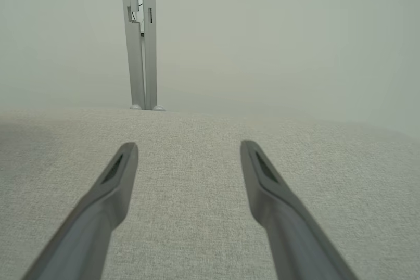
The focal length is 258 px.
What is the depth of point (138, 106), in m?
0.75
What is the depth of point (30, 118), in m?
0.40
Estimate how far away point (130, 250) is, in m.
0.21
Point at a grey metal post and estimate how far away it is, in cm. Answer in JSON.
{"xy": [135, 47], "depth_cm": 67.3}
